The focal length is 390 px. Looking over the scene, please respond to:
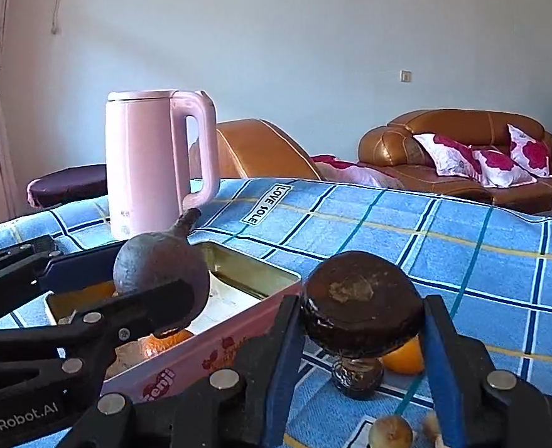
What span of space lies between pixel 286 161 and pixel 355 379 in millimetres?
1137

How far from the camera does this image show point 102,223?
23.50 inches

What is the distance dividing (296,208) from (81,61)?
2.18m

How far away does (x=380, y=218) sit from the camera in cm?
48.6

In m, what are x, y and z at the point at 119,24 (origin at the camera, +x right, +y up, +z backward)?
(-1.043, 1.193, -2.039)

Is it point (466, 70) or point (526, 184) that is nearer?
point (526, 184)

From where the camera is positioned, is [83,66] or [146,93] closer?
[146,93]

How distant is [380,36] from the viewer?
251.7 centimetres

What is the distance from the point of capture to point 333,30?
2417mm

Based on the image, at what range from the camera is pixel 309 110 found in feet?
8.35

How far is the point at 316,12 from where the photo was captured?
2349 mm

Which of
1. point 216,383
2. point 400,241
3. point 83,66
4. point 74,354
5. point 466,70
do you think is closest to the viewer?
point 216,383

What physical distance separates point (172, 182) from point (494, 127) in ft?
9.63

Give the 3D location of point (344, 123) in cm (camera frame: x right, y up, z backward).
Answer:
(47.2, 71.4, -263.8)

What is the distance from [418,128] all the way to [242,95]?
125.0 centimetres

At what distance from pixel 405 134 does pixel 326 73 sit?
0.69m

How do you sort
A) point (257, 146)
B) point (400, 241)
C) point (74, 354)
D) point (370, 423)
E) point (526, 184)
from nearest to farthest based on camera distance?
point (74, 354) → point (370, 423) → point (400, 241) → point (257, 146) → point (526, 184)

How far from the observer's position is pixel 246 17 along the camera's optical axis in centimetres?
224.6

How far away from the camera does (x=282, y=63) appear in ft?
7.87

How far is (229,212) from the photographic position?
598 mm

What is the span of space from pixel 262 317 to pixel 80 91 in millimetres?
2353

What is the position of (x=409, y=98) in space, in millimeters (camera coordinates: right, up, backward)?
(995, 969, -2714)
